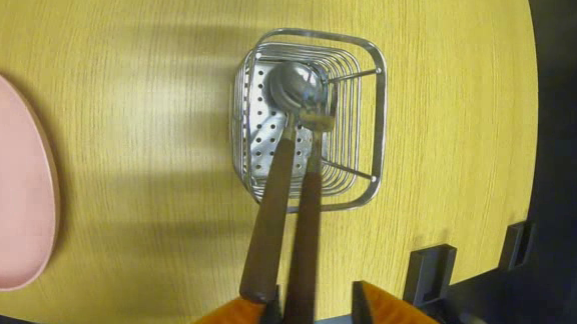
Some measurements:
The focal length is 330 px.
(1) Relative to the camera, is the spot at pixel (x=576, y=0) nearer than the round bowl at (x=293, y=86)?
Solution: no
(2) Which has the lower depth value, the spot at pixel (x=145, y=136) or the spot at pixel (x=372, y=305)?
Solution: the spot at pixel (x=372, y=305)
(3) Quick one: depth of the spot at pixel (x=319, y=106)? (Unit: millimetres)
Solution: 255 mm
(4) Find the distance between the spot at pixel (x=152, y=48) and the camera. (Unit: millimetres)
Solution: 232 mm
